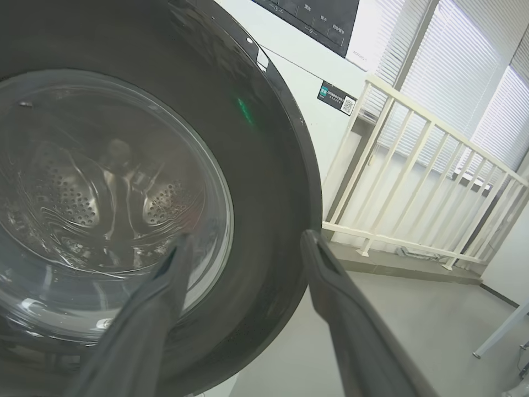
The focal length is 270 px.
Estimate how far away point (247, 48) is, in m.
0.216
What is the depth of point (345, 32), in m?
0.352
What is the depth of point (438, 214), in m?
2.191
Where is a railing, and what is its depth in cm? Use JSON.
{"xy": [446, 222], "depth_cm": 230.7}
